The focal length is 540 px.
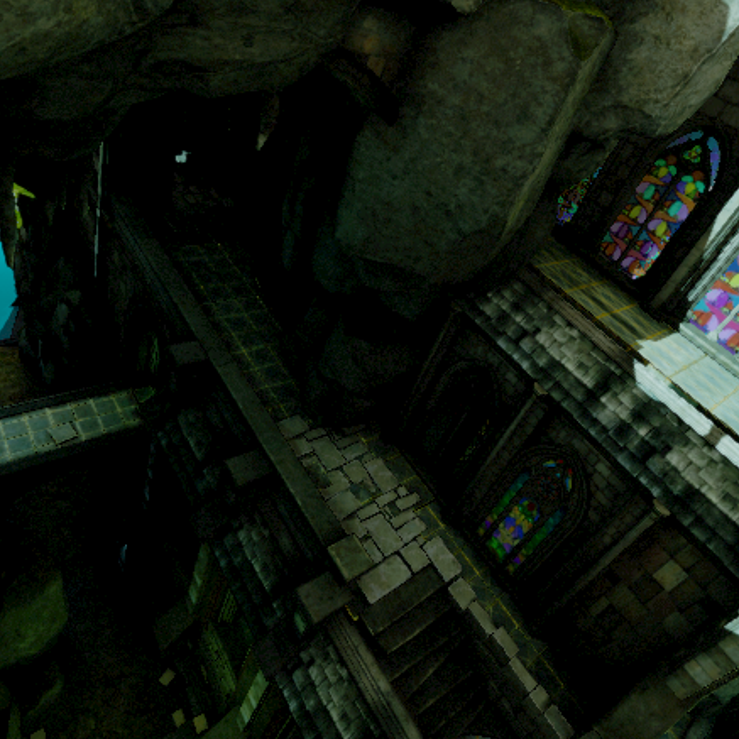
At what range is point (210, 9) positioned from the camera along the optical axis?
675 cm

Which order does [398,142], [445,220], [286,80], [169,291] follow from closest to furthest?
[286,80] → [398,142] → [445,220] → [169,291]

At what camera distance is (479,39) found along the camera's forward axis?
877 centimetres

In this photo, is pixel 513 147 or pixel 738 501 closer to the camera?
pixel 513 147

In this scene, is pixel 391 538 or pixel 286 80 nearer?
pixel 286 80

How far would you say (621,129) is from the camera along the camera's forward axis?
1014 cm

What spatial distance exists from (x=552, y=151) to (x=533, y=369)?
5.45 m

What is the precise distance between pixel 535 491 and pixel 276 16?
1223cm

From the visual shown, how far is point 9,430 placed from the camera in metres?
22.4

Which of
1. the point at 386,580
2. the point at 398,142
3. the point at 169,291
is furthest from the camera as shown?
the point at 169,291

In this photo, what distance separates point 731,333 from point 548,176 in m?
21.2

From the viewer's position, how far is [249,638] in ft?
65.3

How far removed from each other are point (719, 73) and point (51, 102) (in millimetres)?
11010

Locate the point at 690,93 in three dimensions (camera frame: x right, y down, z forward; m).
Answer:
(6.17, -5.29, 9.39)

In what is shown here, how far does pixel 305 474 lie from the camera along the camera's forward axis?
1562cm

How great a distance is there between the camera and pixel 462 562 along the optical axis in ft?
52.7

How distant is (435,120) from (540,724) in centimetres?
1416

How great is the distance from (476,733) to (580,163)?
562 inches

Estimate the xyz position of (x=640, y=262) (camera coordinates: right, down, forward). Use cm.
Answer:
(1567, -622, 2966)

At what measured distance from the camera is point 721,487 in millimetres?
11244

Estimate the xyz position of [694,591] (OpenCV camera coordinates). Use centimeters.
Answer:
(691, 461, 1166)

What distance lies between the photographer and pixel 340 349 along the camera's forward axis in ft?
53.4

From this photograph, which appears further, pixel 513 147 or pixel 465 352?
pixel 465 352
